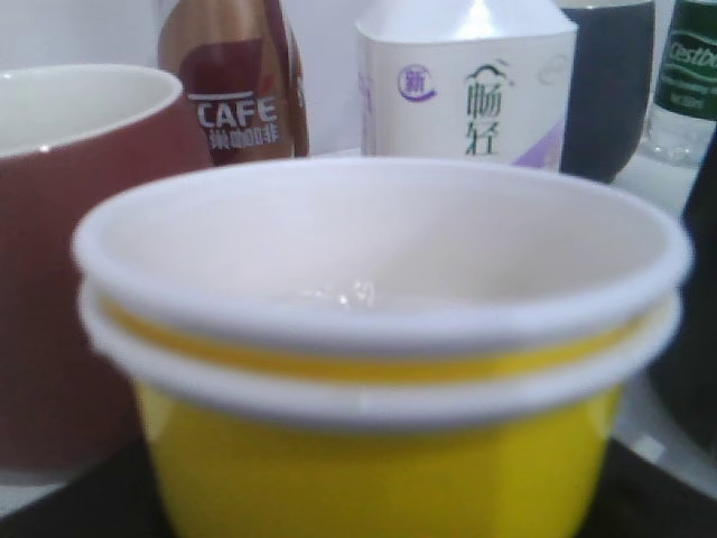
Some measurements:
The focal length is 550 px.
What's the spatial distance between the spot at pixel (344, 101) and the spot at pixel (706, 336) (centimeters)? around 24.9cm
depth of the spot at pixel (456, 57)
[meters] around 0.137m
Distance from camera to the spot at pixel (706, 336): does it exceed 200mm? no
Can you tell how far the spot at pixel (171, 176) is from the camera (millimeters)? around 123mm
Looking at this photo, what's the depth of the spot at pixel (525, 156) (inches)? around 6.0in
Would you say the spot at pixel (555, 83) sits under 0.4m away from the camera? yes
